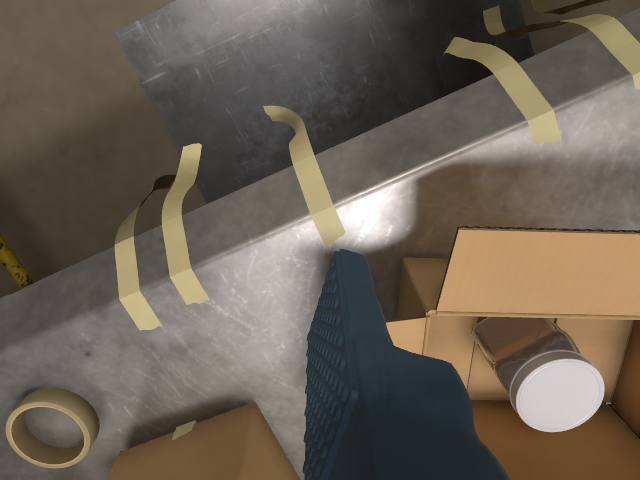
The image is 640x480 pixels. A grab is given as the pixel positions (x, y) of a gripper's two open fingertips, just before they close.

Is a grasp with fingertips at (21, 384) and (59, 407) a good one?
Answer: Yes

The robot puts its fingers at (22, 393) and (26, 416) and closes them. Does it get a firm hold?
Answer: No

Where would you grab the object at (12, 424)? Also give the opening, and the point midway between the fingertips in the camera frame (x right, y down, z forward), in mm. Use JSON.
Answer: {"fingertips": [[11, 398], [36, 412]], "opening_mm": 30, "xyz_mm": [-323, 181, 508]}

